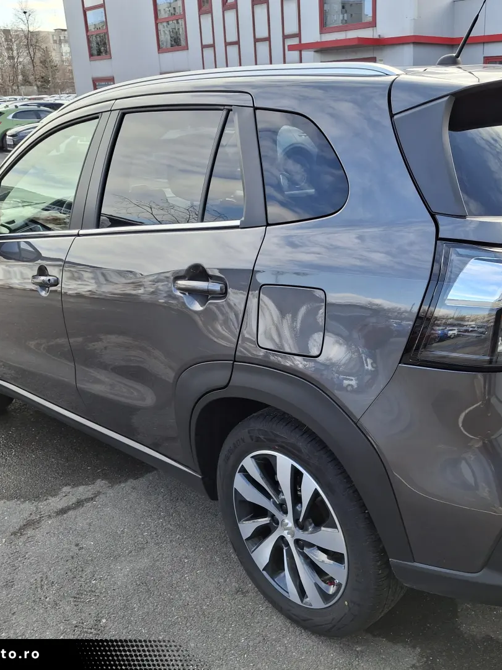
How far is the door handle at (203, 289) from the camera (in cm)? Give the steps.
Edge pixels: (173, 286), (227, 289)
Physical size: about 14.8 cm
Size in pixels = sqrt((227 - 173)^2 + (289 - 286)^2) = 54 px
Focal length: about 640 px
Distance = focal length * physical size / size in pixels = 640 * 14.8 / 54 = 175.4 cm
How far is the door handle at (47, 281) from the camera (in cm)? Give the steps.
Edge pixels: (31, 281), (59, 281)
Physical size: about 10.7 cm
Size in pixels = 59 - 31 = 28 px
Distance = focal length * physical size / size in pixels = 640 * 10.7 / 28 = 244.6 cm
